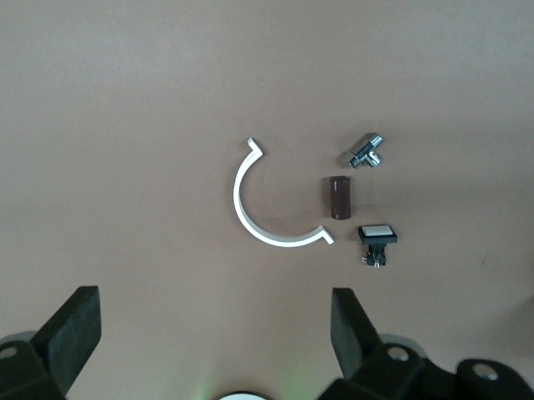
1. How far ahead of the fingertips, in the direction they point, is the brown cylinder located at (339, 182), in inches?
16.1 in forward.
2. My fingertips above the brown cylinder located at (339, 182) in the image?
No.
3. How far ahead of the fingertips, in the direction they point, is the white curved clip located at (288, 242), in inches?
16.8 in forward.
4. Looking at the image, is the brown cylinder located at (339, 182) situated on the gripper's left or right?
I'm going with right.
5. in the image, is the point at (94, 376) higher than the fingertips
No.
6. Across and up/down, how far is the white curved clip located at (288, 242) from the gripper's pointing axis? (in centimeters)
It's 8.2 cm right and 9.9 cm down in the gripper's frame.
